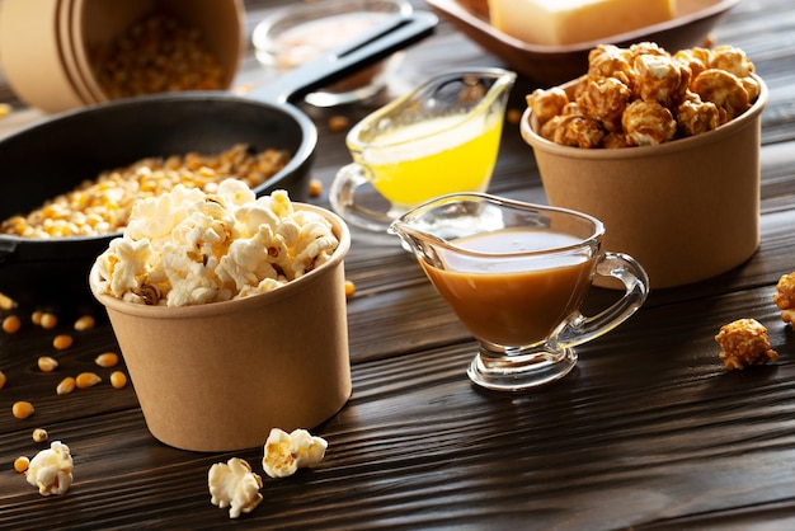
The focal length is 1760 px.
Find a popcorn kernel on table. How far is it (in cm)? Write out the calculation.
Location: (744, 344)
Edge pixels: (715, 337), (777, 353)
Apparent span = sqrt((777 - 715)^2 + (353 - 337)^2) = 64 px
Real span: about 2.7 cm
Distance = focal length * real span / apparent span = 1760 * 2.7 / 64 = 74.2 cm
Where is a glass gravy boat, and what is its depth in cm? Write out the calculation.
Location: (520, 282)
Edge pixels: (405, 214), (603, 333)
Apparent span = sqrt((603 - 405)^2 + (333 - 214)^2) = 231 px
Real span: about 10.1 cm
Distance = focal length * real span / apparent span = 1760 * 10.1 / 231 = 77.0 cm
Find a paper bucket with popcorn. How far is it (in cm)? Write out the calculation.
Location: (236, 344)
Edge pixels: (127, 367), (346, 319)
Apparent span = sqrt((346 - 127)^2 + (367 - 319)^2) = 224 px
Real span: about 9.5 cm
Distance = focal length * real span / apparent span = 1760 * 9.5 / 224 = 74.6 cm
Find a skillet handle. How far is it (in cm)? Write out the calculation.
Location: (349, 57)
Edge pixels: (248, 95), (436, 17)
Apparent span = sqrt((436 - 248)^2 + (95 - 17)^2) = 204 px
Real span: about 12.5 cm
Distance = focal length * real span / apparent span = 1760 * 12.5 / 204 = 107.8 cm
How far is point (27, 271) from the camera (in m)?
0.873
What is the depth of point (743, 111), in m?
0.816
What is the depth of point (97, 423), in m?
0.803
